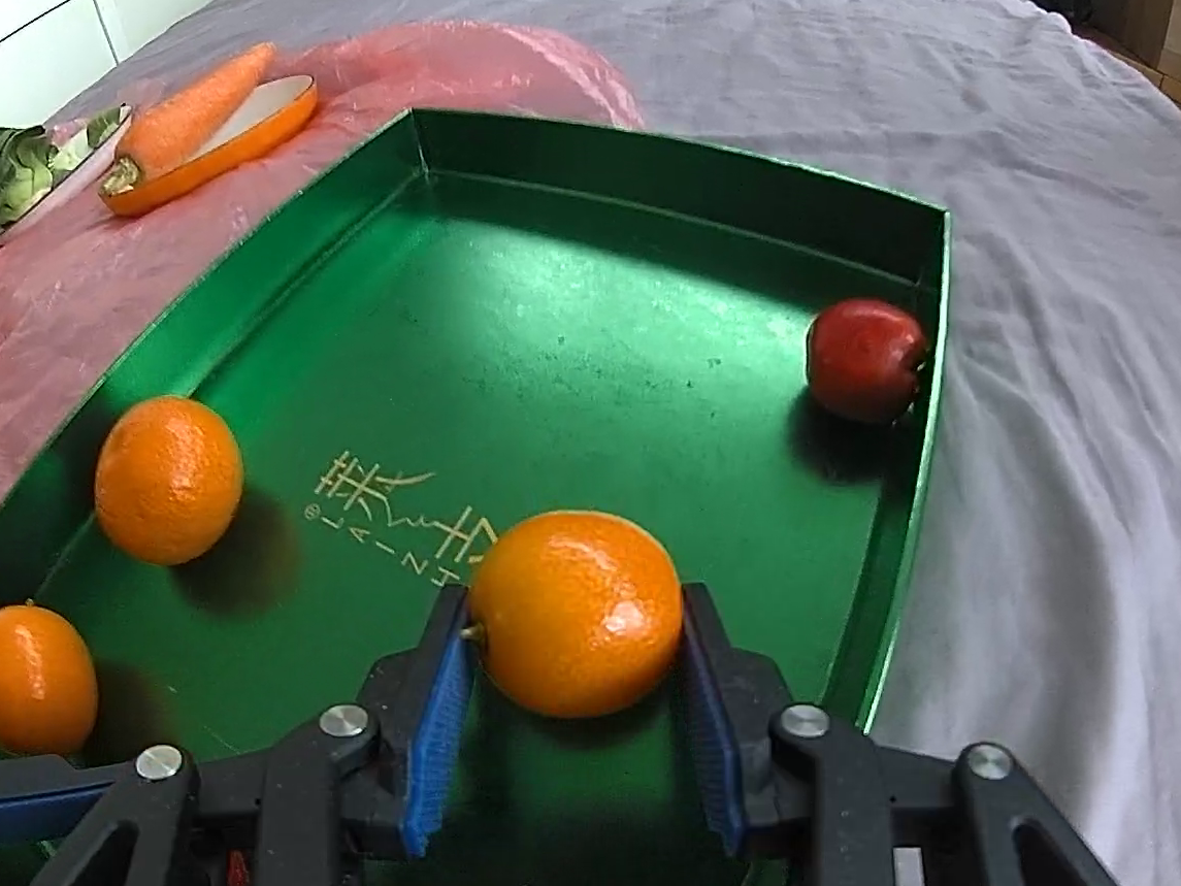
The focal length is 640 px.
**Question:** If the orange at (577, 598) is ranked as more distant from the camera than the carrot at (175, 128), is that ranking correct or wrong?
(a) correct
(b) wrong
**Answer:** b

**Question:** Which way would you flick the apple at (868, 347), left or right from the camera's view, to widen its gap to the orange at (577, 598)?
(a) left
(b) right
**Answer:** b

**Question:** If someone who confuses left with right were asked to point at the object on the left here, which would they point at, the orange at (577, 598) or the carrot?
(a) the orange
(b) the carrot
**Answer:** a

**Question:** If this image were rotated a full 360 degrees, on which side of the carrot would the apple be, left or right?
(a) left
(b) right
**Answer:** b

